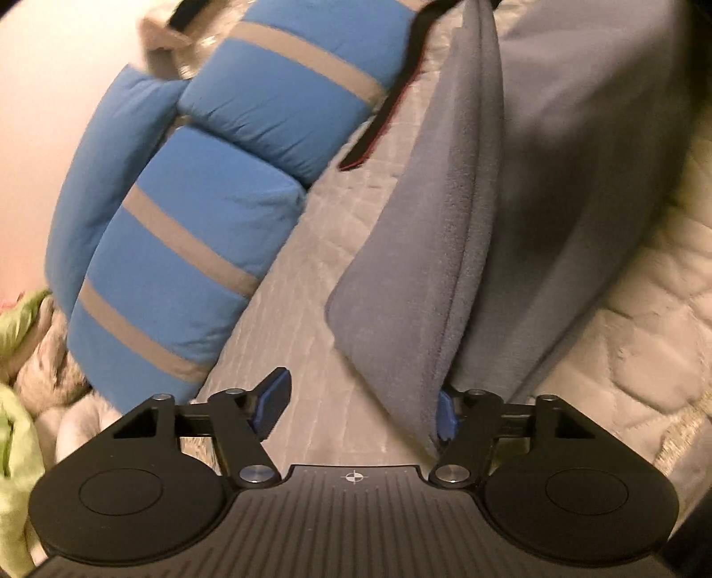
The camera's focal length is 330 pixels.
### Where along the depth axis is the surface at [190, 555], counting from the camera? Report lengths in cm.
3.6

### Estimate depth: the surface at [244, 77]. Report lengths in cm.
45.2

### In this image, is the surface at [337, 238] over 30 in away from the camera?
no

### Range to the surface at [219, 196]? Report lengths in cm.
50.5

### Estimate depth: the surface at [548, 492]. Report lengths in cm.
4.9

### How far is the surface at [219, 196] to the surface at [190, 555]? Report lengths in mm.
552

